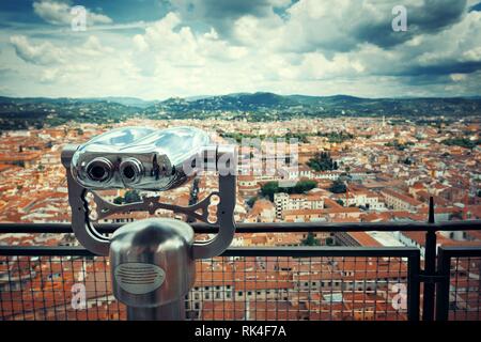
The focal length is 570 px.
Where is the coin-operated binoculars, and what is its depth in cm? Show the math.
Location: (152, 238)
Edges: (139, 127), (165, 317)
Apparent span = sqrt((165 - 139)^2 + (317 - 127)^2) = 192 px
Real span ≈ 63.8 cm
Distance from the camera = focal length * real span / apparent span = 570 * 63.8 / 192 = 189.4 cm
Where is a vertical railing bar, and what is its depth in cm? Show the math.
Location: (430, 266)
Edges: (428, 320), (432, 197)
Apparent span = sqrt((432 - 428)^2 + (320 - 197)^2) = 123 px
Real span ≈ 51.7 cm
Distance from the camera = focal length * real span / apparent span = 570 * 51.7 / 123 = 239.6 cm
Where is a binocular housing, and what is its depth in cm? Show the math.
Location: (143, 158)
Edges: (71, 166), (217, 151)
Apparent span = sqrt((217 - 71)^2 + (166 - 151)^2) = 147 px
Real span ≈ 46.4 cm
Distance from the camera = focal length * real span / apparent span = 570 * 46.4 / 147 = 179.9 cm
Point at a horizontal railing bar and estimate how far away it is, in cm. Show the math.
Location: (322, 251)
Edges: (221, 255), (418, 251)
Apparent span = sqrt((418 - 221)^2 + (255 - 251)^2) = 197 px
Real span ≈ 82.4 cm
Distance from the camera = focal length * real span / apparent span = 570 * 82.4 / 197 = 238.4 cm
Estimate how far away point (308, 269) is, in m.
2.48
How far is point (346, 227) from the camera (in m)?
2.38
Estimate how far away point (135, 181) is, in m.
1.75
